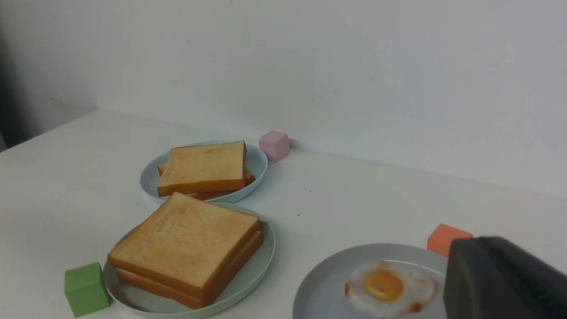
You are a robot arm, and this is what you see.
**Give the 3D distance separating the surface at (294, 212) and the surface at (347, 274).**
140 millimetres.

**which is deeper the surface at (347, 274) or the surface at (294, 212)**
The surface at (294, 212).

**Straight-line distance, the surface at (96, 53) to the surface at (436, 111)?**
665 millimetres.

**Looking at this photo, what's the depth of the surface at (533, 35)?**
507 millimetres.

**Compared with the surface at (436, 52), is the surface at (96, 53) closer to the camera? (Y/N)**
N.

